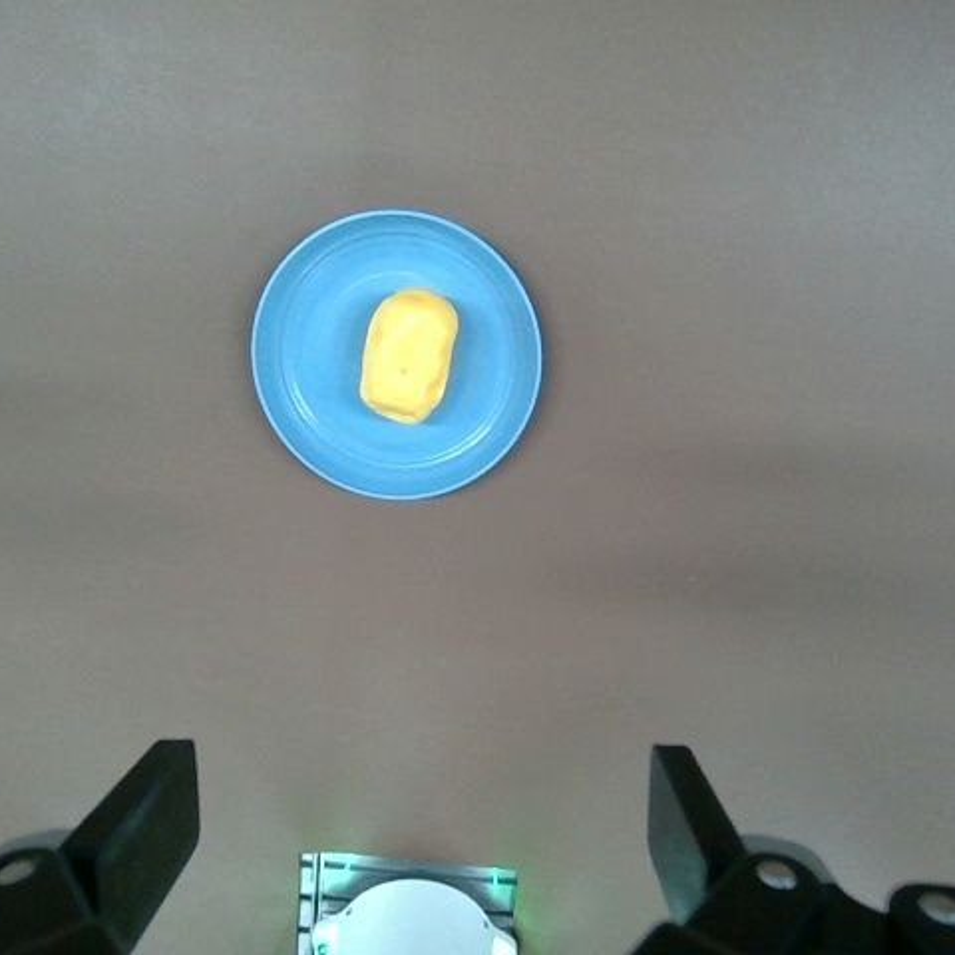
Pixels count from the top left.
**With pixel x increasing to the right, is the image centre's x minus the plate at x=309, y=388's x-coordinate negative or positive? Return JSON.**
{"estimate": "positive"}

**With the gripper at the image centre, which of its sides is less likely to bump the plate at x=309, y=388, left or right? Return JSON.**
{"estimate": "right"}

